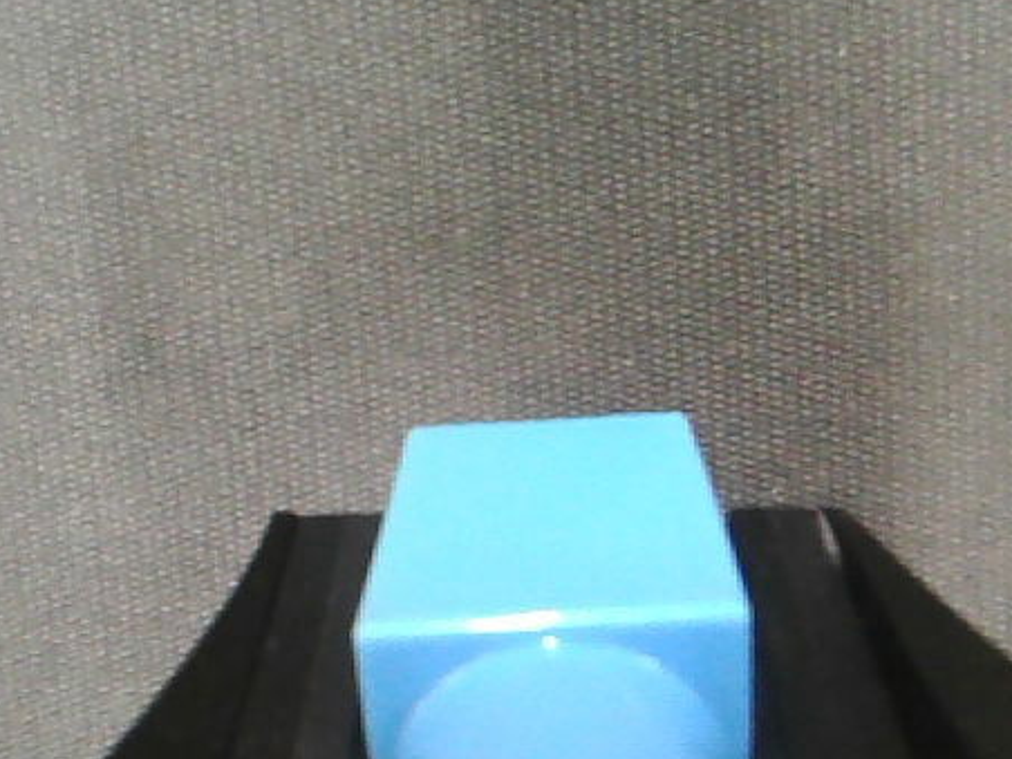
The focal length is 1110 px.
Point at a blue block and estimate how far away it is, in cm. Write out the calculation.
Pixel: (551, 632)
Edges: (354, 641), (748, 641)
Size in the image = 748 − 354 = 394 px
True size ≈ 2.9 cm
Depth = focal length × true size ÷ size in the image = 1110 × 2.9 ÷ 394 = 8.2 cm
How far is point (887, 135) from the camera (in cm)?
17.8
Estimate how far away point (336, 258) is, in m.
0.18
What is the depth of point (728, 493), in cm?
18.7
